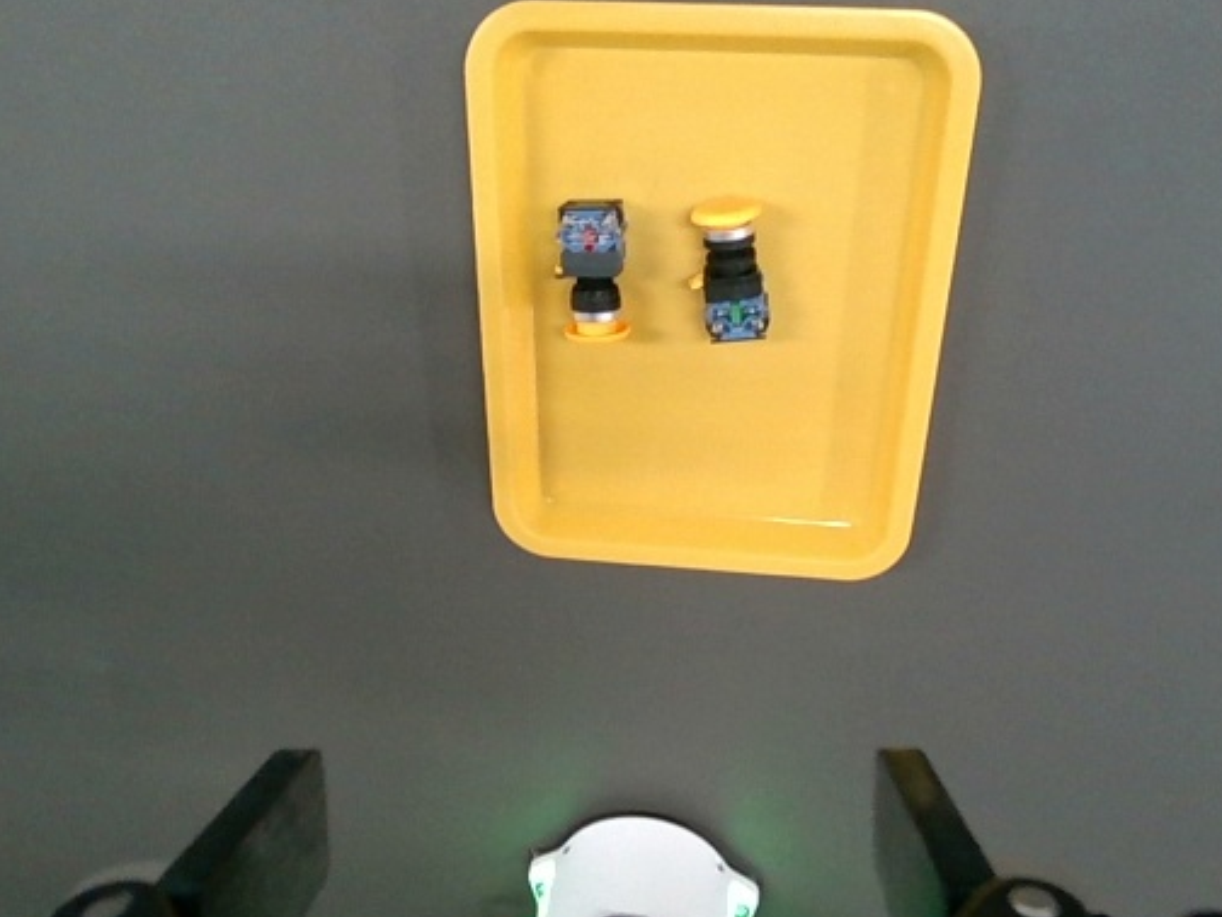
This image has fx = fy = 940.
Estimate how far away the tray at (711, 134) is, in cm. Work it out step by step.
Real span ≈ 33.3 cm
Edges: (709, 570), (724, 5)
Span in the image = √((724 - 709)² + (570 - 5)²) = 565 px
Depth = focal length × real span / span in the image = 940 × 33.3 / 565 = 55.4 cm
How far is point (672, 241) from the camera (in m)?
0.55
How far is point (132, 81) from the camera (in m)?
0.55
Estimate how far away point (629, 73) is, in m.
0.51
